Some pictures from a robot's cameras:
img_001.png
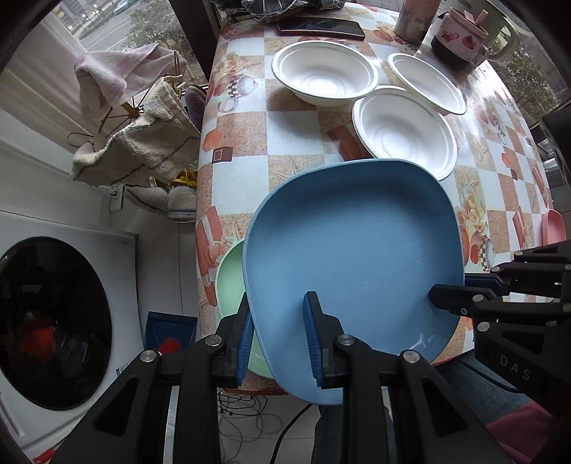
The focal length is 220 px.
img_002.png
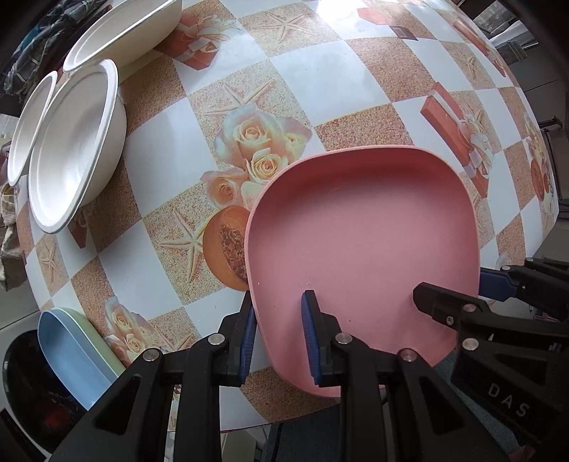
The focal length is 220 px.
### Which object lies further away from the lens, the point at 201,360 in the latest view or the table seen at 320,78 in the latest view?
Looks like the table seen at 320,78 in the latest view.

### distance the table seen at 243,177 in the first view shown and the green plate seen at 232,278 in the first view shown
About 100 mm apart.

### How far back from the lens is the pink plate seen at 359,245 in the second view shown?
123 mm from the camera.

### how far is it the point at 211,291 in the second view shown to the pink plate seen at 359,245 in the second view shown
roughly 92 mm

